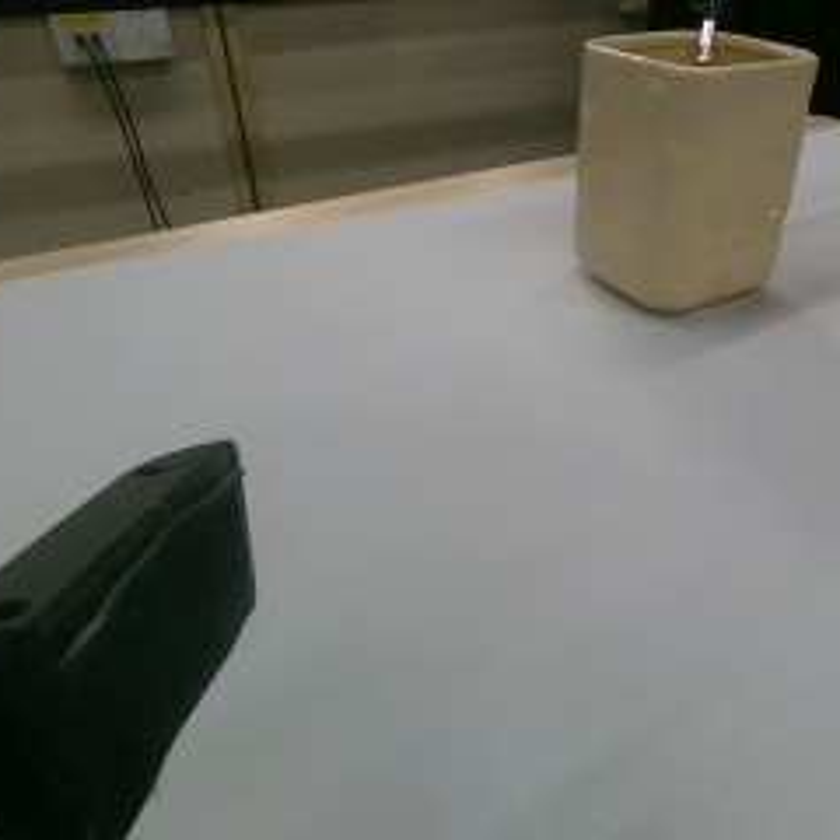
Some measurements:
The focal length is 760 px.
Is the cream square cup wider than what fits between fingers that open to 14 cm? Answer: No.
If the camera stays put, does the cream square cup need to go right or left to end up horizontally centred? Answer: Left.
